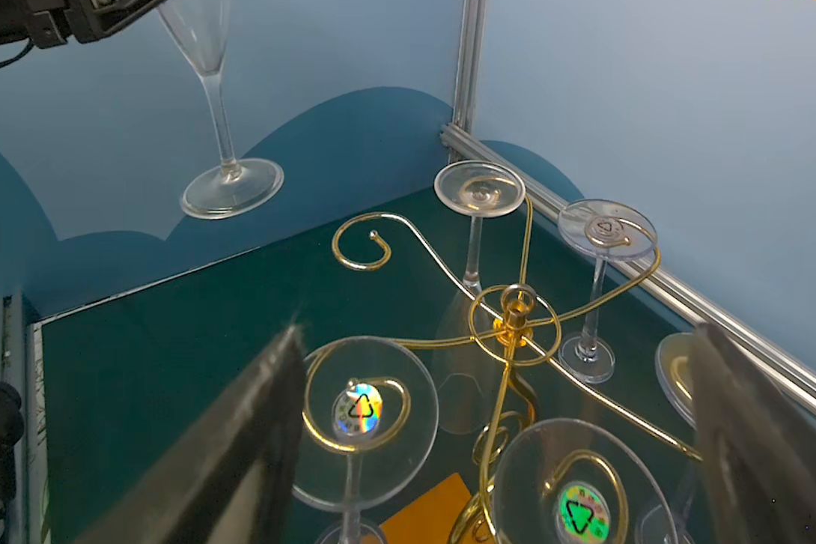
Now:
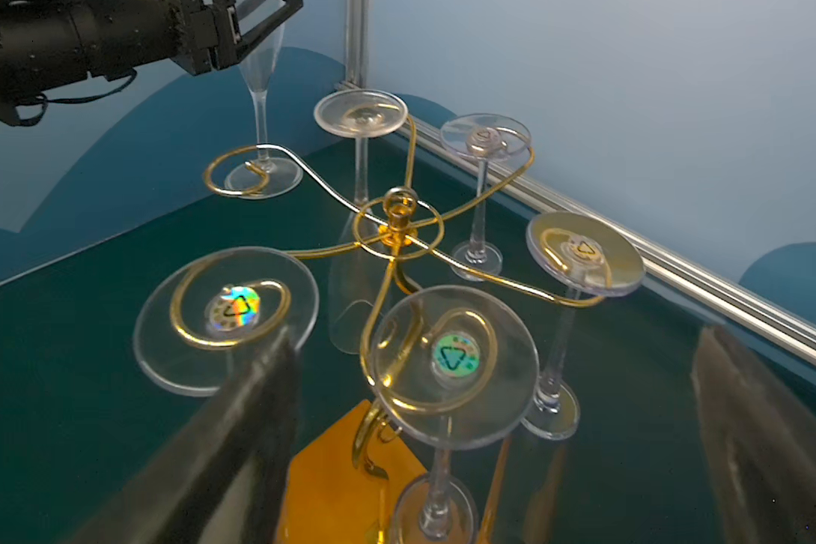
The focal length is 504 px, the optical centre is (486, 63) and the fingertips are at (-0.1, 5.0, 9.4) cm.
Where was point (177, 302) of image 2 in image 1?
[306, 391]
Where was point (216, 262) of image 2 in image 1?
[339, 349]
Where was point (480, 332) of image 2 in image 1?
[610, 489]
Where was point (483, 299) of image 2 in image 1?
[612, 444]
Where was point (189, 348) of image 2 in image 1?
[316, 446]
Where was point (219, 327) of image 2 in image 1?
[344, 430]
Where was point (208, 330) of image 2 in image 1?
[334, 430]
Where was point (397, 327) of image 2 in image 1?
[519, 462]
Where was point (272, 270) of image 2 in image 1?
[392, 366]
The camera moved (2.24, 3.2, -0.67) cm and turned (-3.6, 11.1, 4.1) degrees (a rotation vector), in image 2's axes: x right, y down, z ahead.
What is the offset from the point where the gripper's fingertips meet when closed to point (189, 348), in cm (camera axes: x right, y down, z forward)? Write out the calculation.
Match in image 1: (316, 446)
Lens distortion: small
Corrected for the turn = (316, 446) rotated by (3.6, -11.1, -4.1) degrees = (239, 442)
Parallax in y = 442 - 348 = 94 px
Pixels from centre = 442 - 63 = 379 px
Depth = (focal length · move down - pixels from centre · move ahead) / parallax = (504 · 3.2 - 379 · (-0.67)) / 94 = (1612.8 - (-253.93)) / 94 = 1866.73 / 94 = 19.9 cm
Right of the camera ≈ -11.8 cm
Down from the camera ≈ 10.6 cm
Offset = (right, down, depth) - fingertips = (-11.8, 10.6, 19.9) - (-0.1, 5.0, 9.4) = (-11.7, 5.6, 10.5) cm
Is that point where the fingertips would close? no
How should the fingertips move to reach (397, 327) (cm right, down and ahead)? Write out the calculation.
Match in image 1: (519, 462)
Lens distortion: small
Corrected for the turn = (519, 462) rotated by (3.6, -11.1, -4.1) degrees = (448, 413)
Parallax in y = 413 - 327 = 86 px
Pixels from centre = 413 - 63 = 350 px
Depth = (focal length · move down - pixels from centre · move ahead) / parallax = (504 · 3.2 - 350 · (-0.67)) / 86 = (1612.8 - (-234.5)) / 86 = 1847.3 / 86 = 21.5 cm
Right of the camera ≈ -3.8 cm
Down from the camera ≈ 10.5 cm
Offset = (right, down, depth) - fingertips = (-3.8, 10.5, 21.5) - (-0.1, 5.0, 9.4) = (-3.7, 5.5, 12.1) cm
Is that point where the fingertips would close? no
